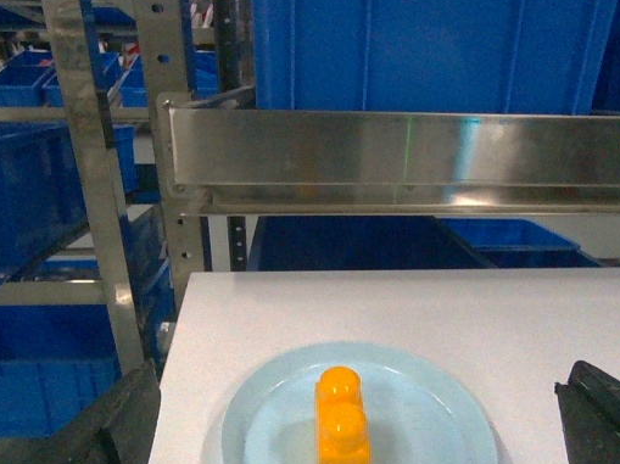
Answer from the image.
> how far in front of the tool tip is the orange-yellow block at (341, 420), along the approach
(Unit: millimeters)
129
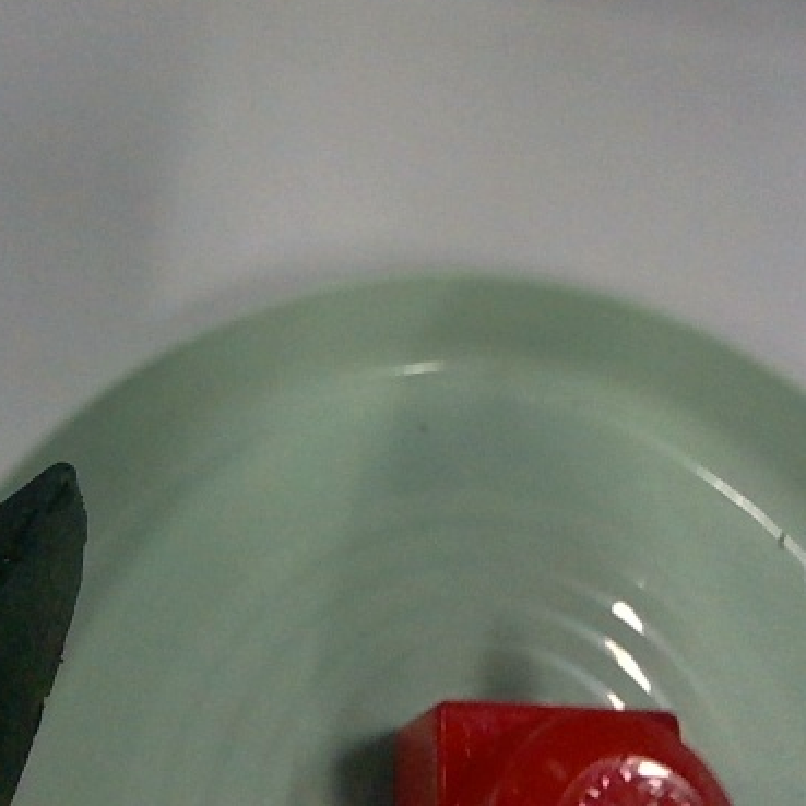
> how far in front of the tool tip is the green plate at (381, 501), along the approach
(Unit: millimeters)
38
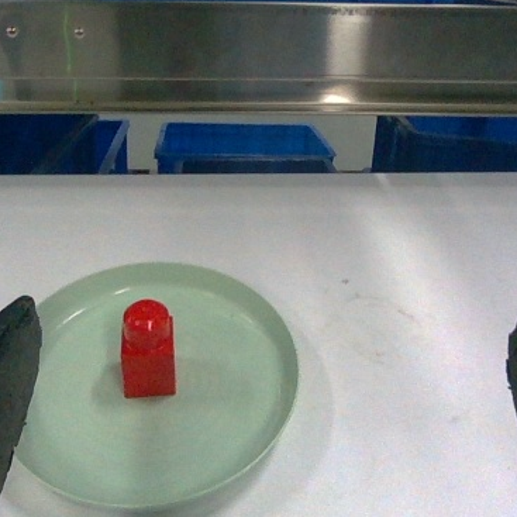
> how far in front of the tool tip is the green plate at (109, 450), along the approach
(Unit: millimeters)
117
